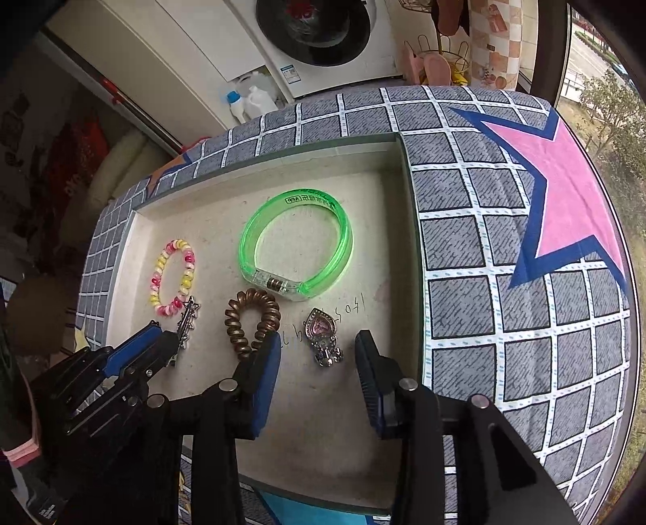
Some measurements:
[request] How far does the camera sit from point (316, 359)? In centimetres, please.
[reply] 13.6 cm
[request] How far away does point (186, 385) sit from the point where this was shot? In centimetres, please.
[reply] 16.8 cm
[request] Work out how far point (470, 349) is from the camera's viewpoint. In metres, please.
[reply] 0.112 m
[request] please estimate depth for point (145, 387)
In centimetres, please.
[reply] 10.9 cm
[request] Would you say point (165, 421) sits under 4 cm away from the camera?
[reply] nope
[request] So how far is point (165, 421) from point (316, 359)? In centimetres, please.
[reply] 9.1 cm
